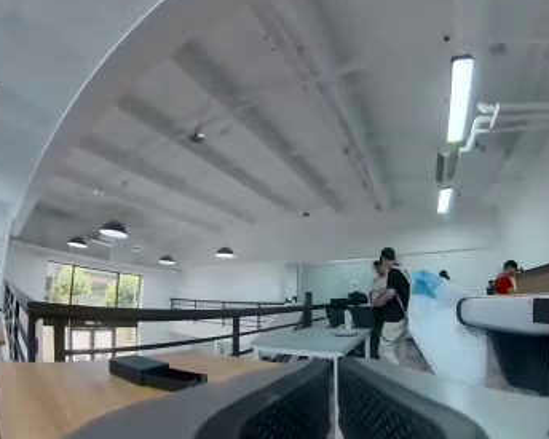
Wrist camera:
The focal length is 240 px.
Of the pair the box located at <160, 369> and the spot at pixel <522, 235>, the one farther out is the spot at pixel <522, 235>.
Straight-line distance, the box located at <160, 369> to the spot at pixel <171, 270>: 9.1 m.
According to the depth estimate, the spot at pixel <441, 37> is 1.8 m from the camera.
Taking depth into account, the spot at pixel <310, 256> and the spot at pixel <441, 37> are 6.2 m apart.
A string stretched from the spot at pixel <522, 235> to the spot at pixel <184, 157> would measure 7.1 m.
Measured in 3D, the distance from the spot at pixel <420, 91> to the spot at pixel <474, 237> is 4.4 m.
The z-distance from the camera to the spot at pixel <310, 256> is 7.1 m.
